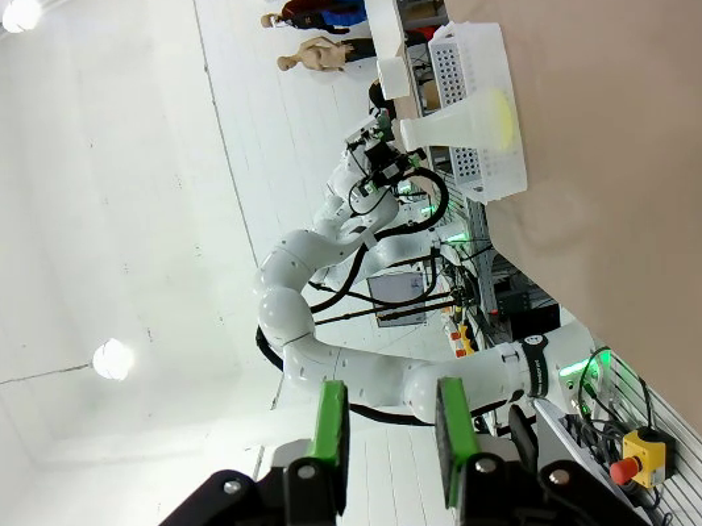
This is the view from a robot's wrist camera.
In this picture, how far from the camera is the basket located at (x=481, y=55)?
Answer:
~642 mm
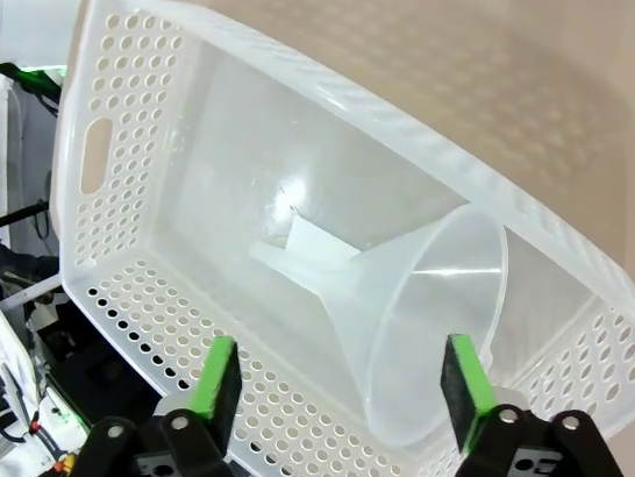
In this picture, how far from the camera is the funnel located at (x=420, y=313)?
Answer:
~217 mm
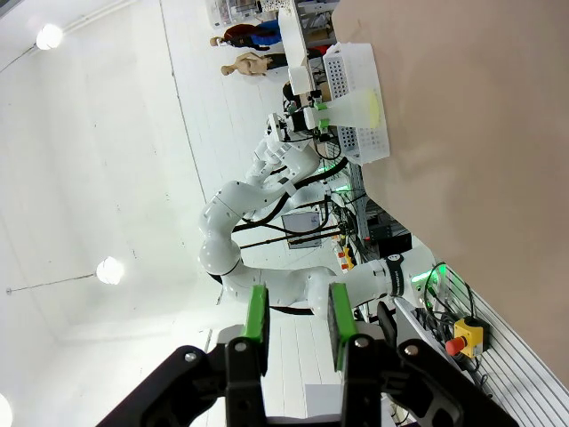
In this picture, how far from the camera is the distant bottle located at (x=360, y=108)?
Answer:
~673 mm
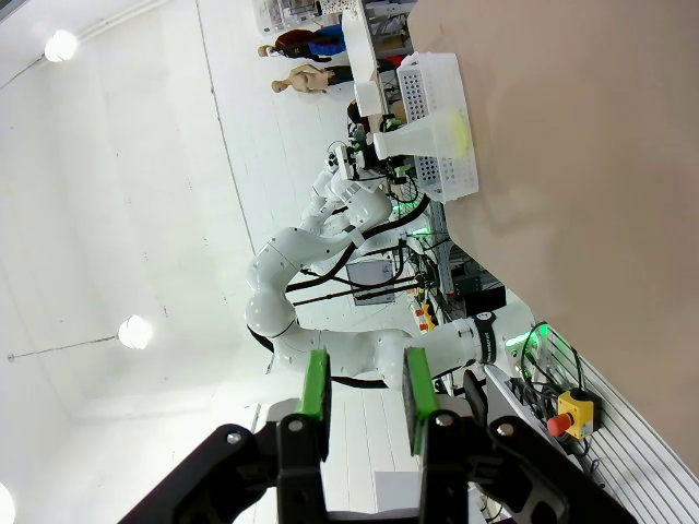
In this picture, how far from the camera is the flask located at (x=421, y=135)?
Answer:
~764 mm
